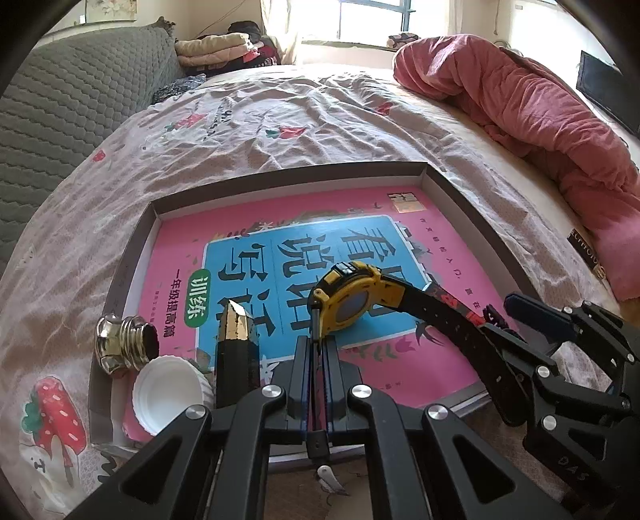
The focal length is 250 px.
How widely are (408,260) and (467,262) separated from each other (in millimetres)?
57

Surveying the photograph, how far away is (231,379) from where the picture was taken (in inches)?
4.39

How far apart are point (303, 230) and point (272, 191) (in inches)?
2.37

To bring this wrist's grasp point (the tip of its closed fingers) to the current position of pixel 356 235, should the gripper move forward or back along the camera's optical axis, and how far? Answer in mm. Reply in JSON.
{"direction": "forward", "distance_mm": 69}

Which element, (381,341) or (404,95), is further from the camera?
(404,95)

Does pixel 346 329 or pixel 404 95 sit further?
pixel 404 95

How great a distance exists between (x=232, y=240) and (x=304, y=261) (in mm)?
68

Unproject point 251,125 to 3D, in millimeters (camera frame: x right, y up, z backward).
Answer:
(-116, 267, -353)

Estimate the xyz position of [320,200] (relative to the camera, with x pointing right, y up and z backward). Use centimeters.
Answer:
(0.2, 7.7, -22.9)

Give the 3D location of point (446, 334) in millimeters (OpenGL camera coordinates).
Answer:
(77, -33, -131)

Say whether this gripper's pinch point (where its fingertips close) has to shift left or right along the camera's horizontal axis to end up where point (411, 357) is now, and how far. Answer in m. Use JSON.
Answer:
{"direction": "right", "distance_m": 0.057}

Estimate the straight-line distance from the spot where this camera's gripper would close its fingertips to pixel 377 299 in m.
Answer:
0.04

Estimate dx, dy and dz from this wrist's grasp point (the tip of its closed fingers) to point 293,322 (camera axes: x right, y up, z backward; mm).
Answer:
(-16, 8, -22)

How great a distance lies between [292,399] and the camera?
0.08 meters

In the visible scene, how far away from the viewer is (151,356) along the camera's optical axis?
4.72 inches

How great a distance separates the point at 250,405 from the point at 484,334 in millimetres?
117

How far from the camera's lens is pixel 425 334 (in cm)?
14.5

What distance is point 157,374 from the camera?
112 millimetres

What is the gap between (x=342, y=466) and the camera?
107 millimetres

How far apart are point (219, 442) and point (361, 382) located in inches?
2.20

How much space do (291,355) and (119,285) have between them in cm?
14.3

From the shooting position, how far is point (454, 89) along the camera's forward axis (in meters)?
0.51

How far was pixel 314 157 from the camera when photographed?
29.0 cm

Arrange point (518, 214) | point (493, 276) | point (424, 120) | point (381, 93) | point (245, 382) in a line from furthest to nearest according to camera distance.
point (381, 93), point (424, 120), point (518, 214), point (493, 276), point (245, 382)

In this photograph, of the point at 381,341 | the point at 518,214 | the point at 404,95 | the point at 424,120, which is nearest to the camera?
the point at 381,341

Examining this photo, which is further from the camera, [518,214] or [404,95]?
[404,95]

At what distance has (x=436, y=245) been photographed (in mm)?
193
